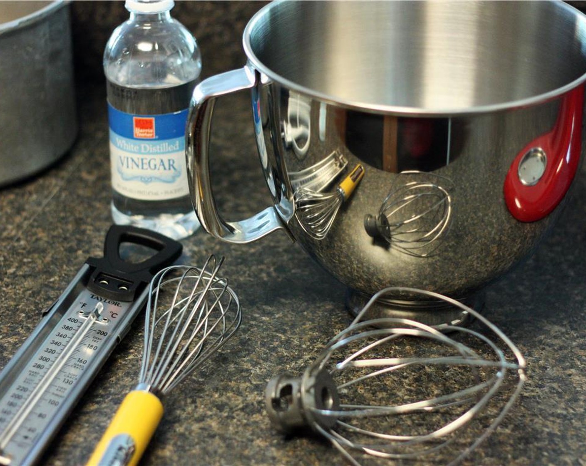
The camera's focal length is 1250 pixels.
The distance from the camera to the whisk wire loop seen at 186,322 comes out to 75 cm.
Relative to the camera, the whisk attachment metal hub seen at 301,401 sits at a depth of 69 cm.
The depth of the vinegar bottle label seen at 147,154 is 86 cm.
Relative to the camera, the surface at 542,288 sits at a depth of 84 cm.
Seen from the camera, the bowl base pedestal seen at 416,309 lies at a depth of 78 cm.
In camera coordinates, the mixing bowl handle seen at 202,161 has a depth of 76 cm.
From the lens, the surface at 259,276 is about 86 cm away.
